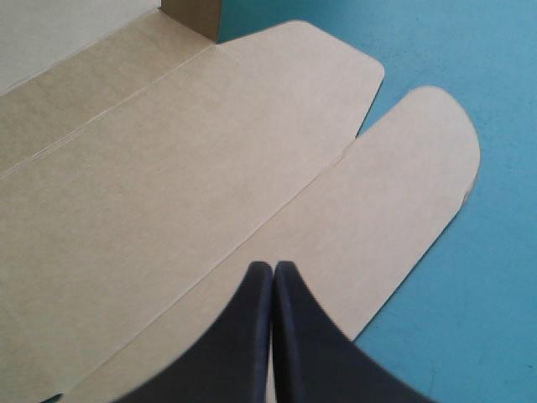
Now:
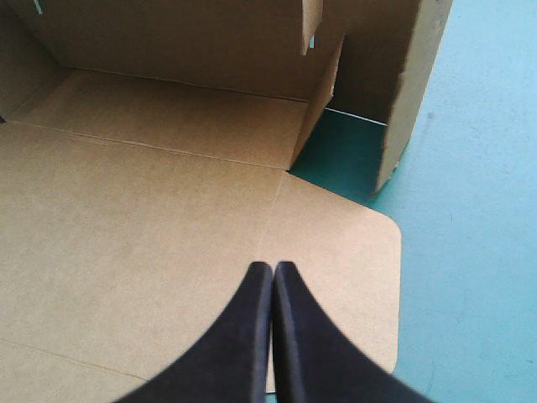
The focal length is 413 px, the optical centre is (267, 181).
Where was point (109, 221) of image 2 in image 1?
[105, 219]
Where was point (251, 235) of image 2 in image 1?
[250, 234]
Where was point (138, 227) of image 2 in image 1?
[135, 226]
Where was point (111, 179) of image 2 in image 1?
[106, 174]
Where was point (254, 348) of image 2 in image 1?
on the gripper
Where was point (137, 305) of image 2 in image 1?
[135, 308]
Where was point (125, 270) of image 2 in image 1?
[122, 271]
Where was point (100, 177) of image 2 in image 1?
[94, 172]
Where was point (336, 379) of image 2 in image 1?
on the gripper
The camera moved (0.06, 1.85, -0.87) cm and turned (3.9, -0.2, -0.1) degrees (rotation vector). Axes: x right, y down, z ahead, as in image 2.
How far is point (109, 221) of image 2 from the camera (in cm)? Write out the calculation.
Same point in image 1: (105, 219)
Lens distortion: small
Without the rotation = (105, 219) rotated by (-3.9, 0.2, 0.1) degrees = (105, 247)
Disparity in y = 247 − 221 = 26 px
Pixels from centre = 247 − 181 = 66 px
Depth = (focal length × move down − pixels from centre × move ahead) / disparity = (413 × 1.85 − 66 × (-0.87)) / 26 = (764.05 − (-57.42)) / 26 = 821.47 / 26 = 31.6 cm
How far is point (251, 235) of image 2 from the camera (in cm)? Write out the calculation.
Same point in image 1: (250, 234)
Lens distortion: small
Without the rotation = (250, 234) rotated by (-3.9, 0.2, 0.1) degrees = (251, 263)
Disparity in y = 263 − 235 = 28 px
Pixels from centre = 263 − 181 = 82 px
Depth = (focal length × move down − pixels from centre × move ahead) / disparity = (413 × 1.85 − 82 × (-0.87)) / 28 = (764.05 − (-71.34)) / 28 = 835.39 / 28 = 29.8 cm
